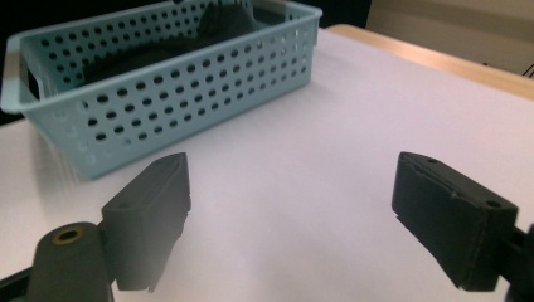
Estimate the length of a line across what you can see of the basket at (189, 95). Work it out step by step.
Actual span ≈ 26.8 cm
Edges: (22, 113), (313, 52)
Span in pixels = √((313 − 22)² + (113 − 52)²) = 297 px
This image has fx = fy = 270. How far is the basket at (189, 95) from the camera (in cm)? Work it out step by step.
Distance = focal length × actual span ÷ span in pixels = 270 × 26.8 ÷ 297 = 24.4 cm
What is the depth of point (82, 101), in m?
0.203
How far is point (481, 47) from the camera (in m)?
1.175
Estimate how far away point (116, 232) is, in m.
0.064
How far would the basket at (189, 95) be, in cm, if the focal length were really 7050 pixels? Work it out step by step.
Distance = focal length × actual span ÷ span in pixels = 7050 × 26.8 ÷ 297 = 636.2 cm
